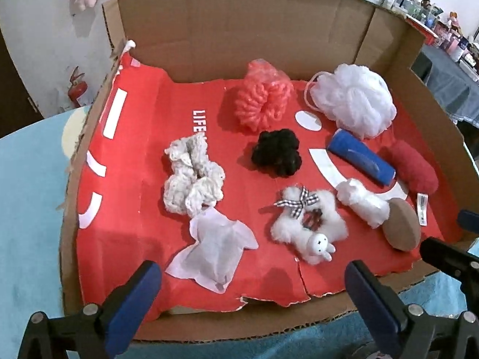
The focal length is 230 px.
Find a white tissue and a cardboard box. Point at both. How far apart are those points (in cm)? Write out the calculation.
White tissue: pixel (211, 258), depth ≈ 14.4 cm
Cardboard box: pixel (197, 26), depth ≈ 17.9 cm
Offset in the image plane ≈ 22.1 cm
Depth offset = 17.9 − 14.4 = 3.5 cm
Total distance = √(offset in the image plane² + depth offset²) = √(22.1² + 3.5²) = 22.4 cm
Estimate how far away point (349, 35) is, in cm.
20.4
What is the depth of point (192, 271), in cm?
14.2
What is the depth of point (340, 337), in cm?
14.4
